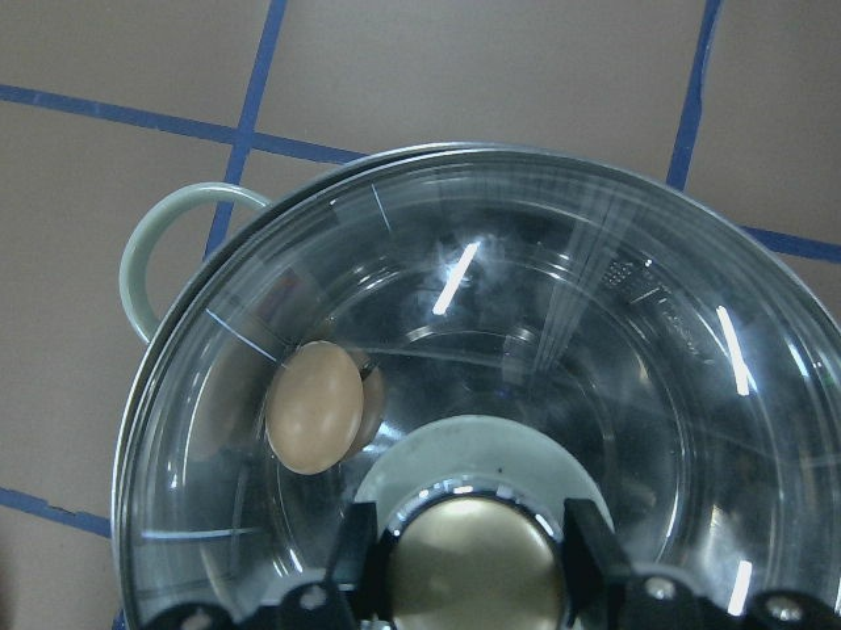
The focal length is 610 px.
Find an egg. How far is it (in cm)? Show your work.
Pixel: (317, 397)
Opposite edges: (314, 341), (314, 473)
Size in the image = 473 - 341 = 132 px
Actual size ≈ 5.8 cm
Depth = focal length * actual size / size in the image = 610 * 5.8 / 132 = 26.8 cm
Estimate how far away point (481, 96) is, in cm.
34.4
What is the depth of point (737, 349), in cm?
20.8
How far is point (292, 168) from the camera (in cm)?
35.4
